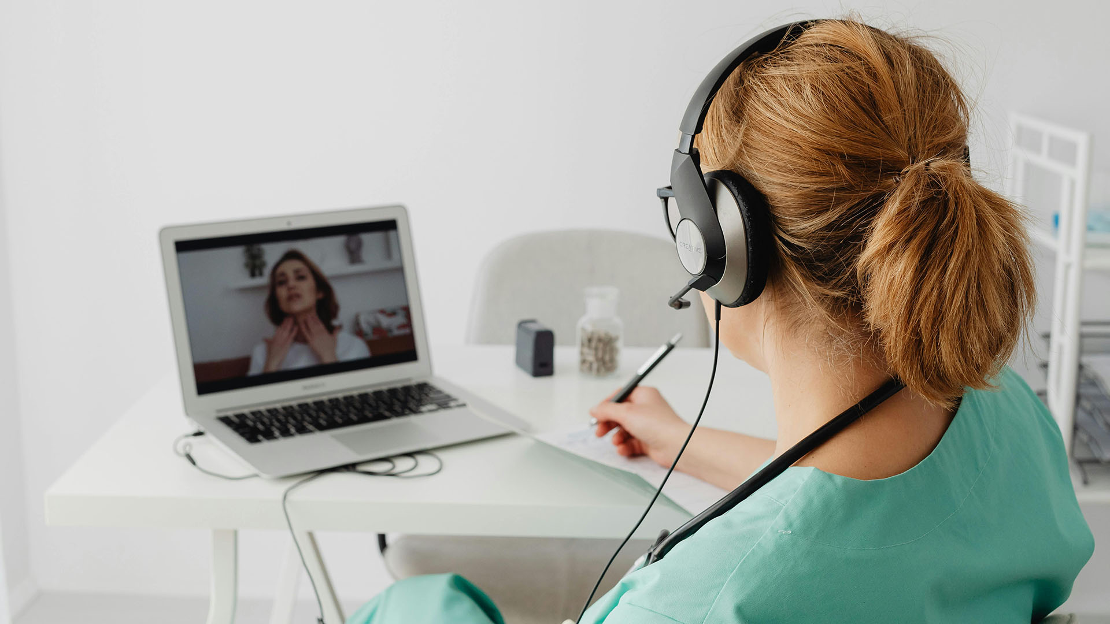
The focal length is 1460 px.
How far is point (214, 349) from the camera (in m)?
1.552
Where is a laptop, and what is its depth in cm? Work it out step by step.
Location: (310, 342)
Edges: (160, 239), (526, 429)
Apparent size = √((526 - 160)² + (429 - 239)²) = 412 px
Actual size ≈ 44.6 cm
Distance from the camera = focal length × actual size / apparent size = 1460 × 44.6 / 412 = 158.0 cm
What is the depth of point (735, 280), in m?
1.050
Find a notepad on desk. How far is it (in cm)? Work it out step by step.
Location: (637, 468)
Edges: (533, 434), (715, 501)
Apparent size = √((715 - 533)² + (501 - 434)²) = 194 px
Actual size ≈ 18.8 cm
Distance from the camera = focal length × actual size / apparent size = 1460 × 18.8 / 194 = 141.5 cm
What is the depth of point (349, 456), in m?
1.432
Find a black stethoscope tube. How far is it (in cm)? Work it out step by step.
Location: (773, 468)
Edges: (644, 562), (899, 380)
Apparent size = √((899 - 644)² + (562 - 380)²) = 313 px
Actual size ≈ 22.0 cm
Distance from the camera = focal length × actual size / apparent size = 1460 × 22.0 / 313 = 102.6 cm
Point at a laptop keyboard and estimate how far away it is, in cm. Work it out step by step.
Location: (339, 412)
Edges: (221, 421), (465, 403)
Apparent size = √((465 - 221)² + (421 - 403)²) = 245 px
Actual size ≈ 26.0 cm
Distance from the camera = focal length × actual size / apparent size = 1460 × 26.0 / 245 = 154.9 cm
